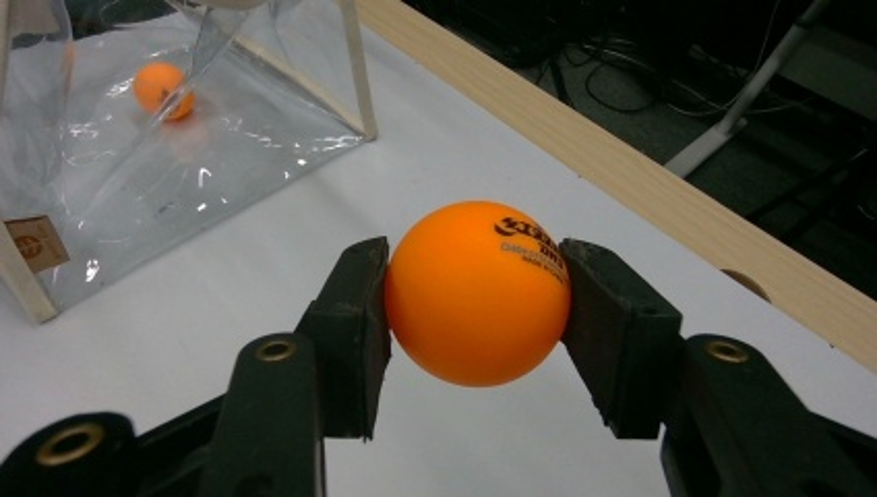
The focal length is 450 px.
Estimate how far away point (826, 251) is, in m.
1.20
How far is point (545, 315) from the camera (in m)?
0.08
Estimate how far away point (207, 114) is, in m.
0.37
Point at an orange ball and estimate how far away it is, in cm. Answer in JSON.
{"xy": [476, 290], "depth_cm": 7.9}
